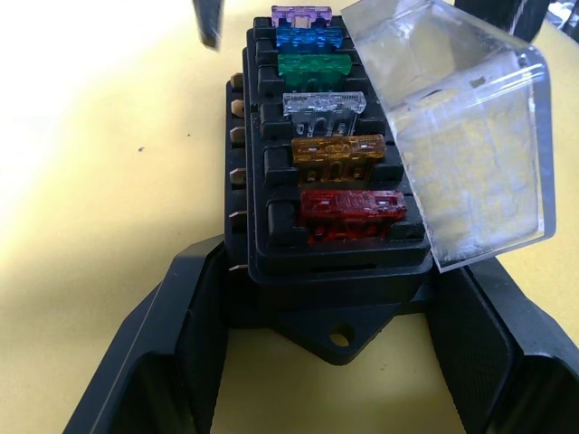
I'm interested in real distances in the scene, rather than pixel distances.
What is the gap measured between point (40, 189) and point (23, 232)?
18 mm

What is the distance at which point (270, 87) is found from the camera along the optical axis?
0.328 feet

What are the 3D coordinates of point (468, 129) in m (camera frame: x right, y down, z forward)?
(0.035, -0.017, 0.068)

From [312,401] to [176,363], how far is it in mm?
40

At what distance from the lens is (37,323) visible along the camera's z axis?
91 millimetres

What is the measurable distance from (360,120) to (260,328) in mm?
57

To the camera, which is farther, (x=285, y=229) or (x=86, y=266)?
(x=86, y=266)

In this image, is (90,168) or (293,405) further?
(90,168)

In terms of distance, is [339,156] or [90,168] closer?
[339,156]

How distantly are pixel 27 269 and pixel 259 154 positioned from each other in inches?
2.97

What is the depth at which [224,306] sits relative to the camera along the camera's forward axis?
0.08m

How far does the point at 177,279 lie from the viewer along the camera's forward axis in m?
0.07

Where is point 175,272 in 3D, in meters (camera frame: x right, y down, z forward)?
(-0.022, 0.011, 0.070)

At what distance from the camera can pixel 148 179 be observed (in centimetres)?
12.1

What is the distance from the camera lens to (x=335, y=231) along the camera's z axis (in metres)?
0.07

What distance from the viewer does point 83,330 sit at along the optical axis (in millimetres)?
89

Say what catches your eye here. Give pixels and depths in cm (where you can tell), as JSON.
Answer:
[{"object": "clear cover", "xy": [461, 136]}, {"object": "fuse box", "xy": [326, 272], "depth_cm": 7.3}]

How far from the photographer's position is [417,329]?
8.9 centimetres
